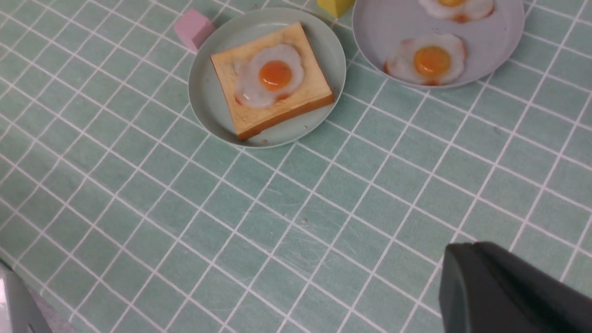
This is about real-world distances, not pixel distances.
<question>need distance the spot at (27, 84) to the spot at (310, 117)</question>
<answer>Around 39.5 centimetres</answer>
<question>need distance the spot at (60, 200) to the spot at (349, 17)</question>
<answer>Around 40.9 centimetres</answer>
<question>need distance the spot at (310, 96) to the spot at (422, 196)</question>
<answer>Around 16.1 centimetres</answer>
<question>Find the distance between the spot at (60, 200) and the camera.</question>
<answer>Around 49.4 centimetres</answer>
<question>How far is the spot at (422, 196) from me, looking through this camera?</question>
<answer>Around 42.9 centimetres</answer>
<question>whether the spot at (310, 117) is farther from the viewer than the spot at (27, 84)
Yes or no?</question>
<answer>No</answer>
